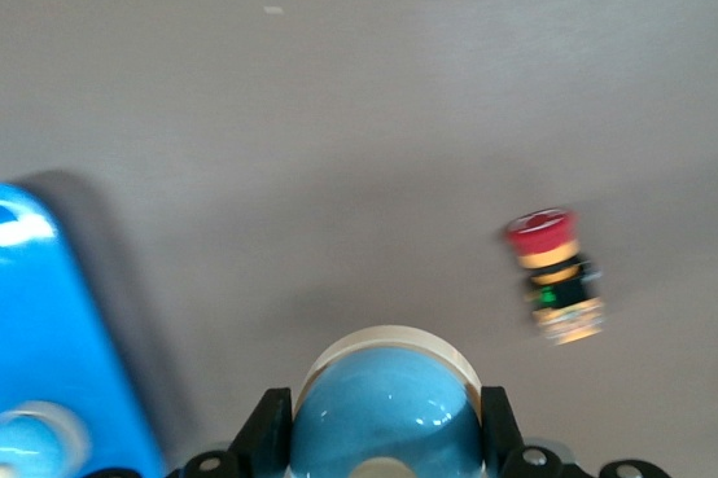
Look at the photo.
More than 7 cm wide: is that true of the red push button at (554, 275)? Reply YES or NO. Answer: NO
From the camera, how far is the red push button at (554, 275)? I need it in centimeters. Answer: 29.7 cm
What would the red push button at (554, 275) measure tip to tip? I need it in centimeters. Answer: 8.2 cm
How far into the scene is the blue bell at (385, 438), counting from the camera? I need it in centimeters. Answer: 13.0 cm
